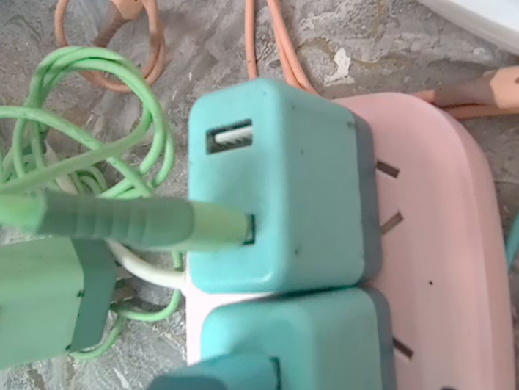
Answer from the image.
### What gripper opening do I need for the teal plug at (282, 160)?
4.2 centimetres.

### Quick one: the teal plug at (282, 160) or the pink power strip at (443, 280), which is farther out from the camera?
The pink power strip.

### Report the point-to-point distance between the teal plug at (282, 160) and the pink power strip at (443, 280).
5.1 centimetres.

